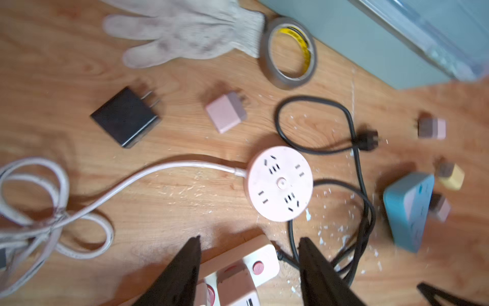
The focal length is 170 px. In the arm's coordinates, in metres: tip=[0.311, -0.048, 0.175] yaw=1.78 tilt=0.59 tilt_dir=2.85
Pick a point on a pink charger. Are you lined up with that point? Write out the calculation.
Pink charger: at (226, 112)
Where the gripper would land: (213, 190)
Offset right in the image ≈ 0.013 m
Offset up in the image ≈ 0.101 m
Image right, in the arm's axes = (cos(yaw), sin(yaw)) = (cos(1.78), sin(1.78)) = (-0.208, 0.978)
Image up, in the arm's axes = (-sin(yaw), cos(yaw)) = (-0.978, -0.208)
Move = offset right · image right + offset up · image up = 0.013 · (-0.208, 0.978) + 0.101 · (-0.978, -0.208) = (-0.101, -0.008) m
Target = tip + move = (0.311, -0.048) + (-0.101, -0.008) = (0.210, -0.056) m
Length of the move = √((-0.101)² + (-0.008)²) = 0.101 m
Lined up (within 0.02 m)? 0.101 ≥ 0.02, so no
